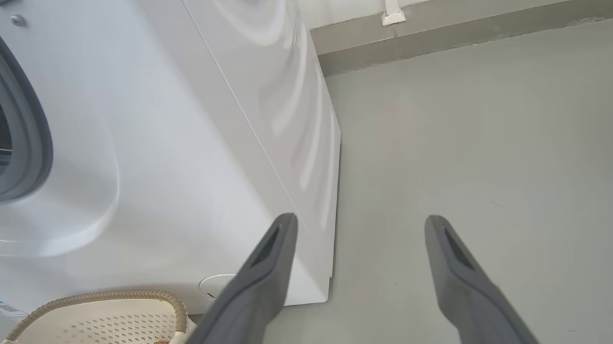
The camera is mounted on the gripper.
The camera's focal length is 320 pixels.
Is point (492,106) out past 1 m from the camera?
no
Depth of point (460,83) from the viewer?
76 cm
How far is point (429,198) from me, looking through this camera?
55 cm
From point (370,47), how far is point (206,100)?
79 cm
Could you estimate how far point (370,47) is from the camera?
93 cm
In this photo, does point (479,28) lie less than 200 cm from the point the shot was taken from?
yes
